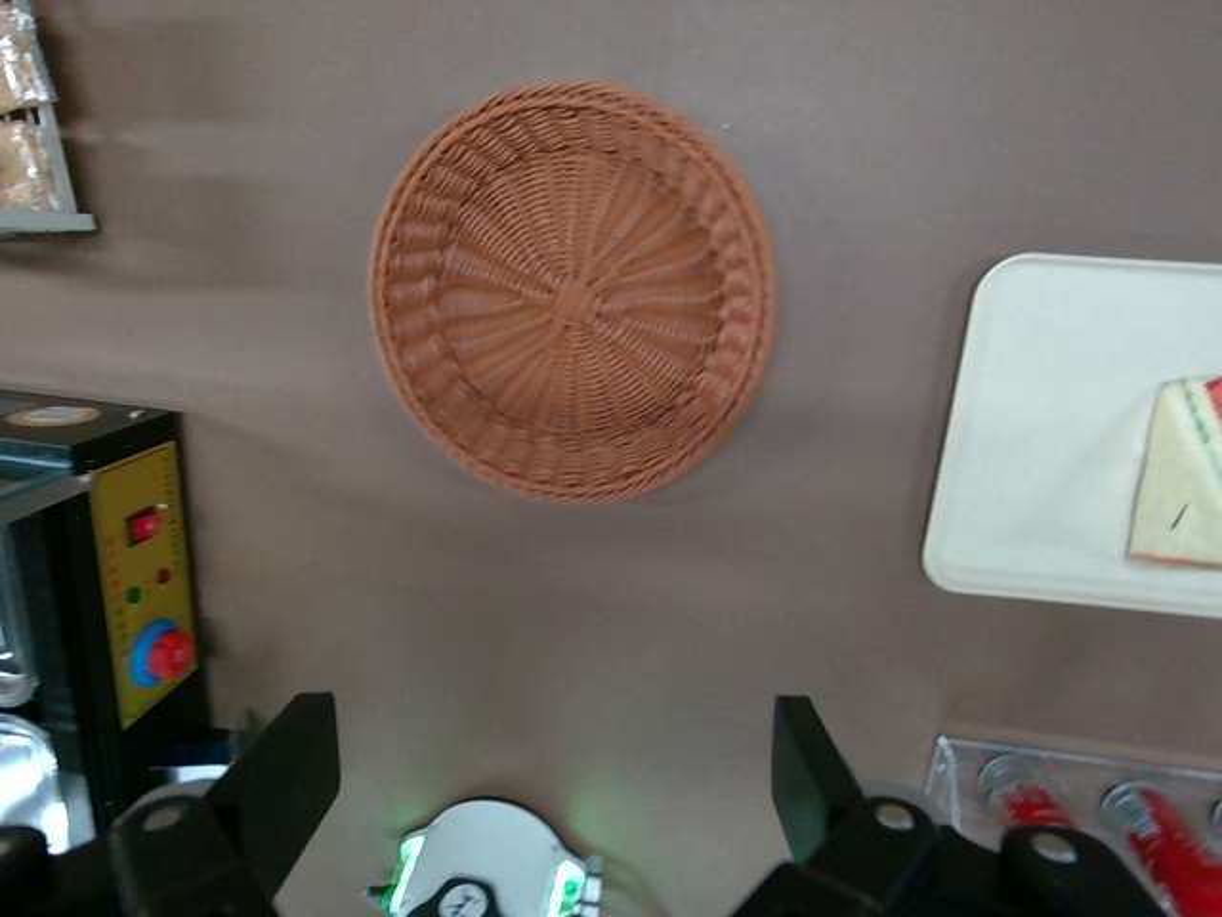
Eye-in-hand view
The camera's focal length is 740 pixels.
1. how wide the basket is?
29.1 centimeters
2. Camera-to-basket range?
56.2 centimeters
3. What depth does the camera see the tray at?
56.3 centimeters
